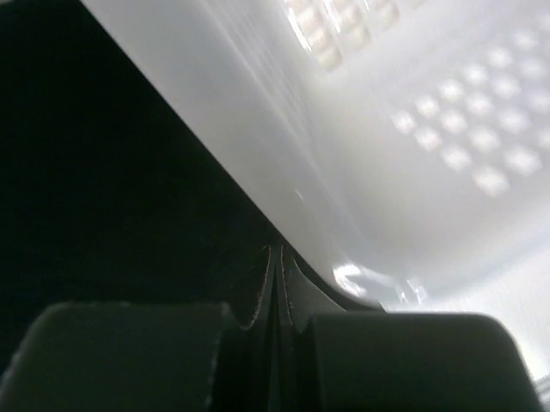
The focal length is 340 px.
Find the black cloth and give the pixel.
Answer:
(103, 172)

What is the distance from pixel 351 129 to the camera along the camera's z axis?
20.9 cm

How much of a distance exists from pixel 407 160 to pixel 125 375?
228 mm

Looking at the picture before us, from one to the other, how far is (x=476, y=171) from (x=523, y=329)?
171mm

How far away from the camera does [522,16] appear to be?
18.2 centimetres

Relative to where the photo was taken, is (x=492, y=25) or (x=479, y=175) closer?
(x=492, y=25)

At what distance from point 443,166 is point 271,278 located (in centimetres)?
18.3

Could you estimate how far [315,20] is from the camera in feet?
0.531

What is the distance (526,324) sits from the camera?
29.8cm

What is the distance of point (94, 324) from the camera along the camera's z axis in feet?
0.108

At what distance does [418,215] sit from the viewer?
233mm

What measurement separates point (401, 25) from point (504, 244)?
0.190 meters

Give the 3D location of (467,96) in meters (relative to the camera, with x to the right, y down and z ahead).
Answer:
(0.117, -0.070, 0.203)

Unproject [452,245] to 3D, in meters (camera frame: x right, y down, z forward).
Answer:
(0.130, 0.025, 0.246)

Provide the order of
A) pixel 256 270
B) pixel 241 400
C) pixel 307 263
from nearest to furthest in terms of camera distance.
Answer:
1. pixel 241 400
2. pixel 256 270
3. pixel 307 263

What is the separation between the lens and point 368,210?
234 mm

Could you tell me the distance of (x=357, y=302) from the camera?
26.2 centimetres

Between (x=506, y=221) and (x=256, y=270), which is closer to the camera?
(x=256, y=270)
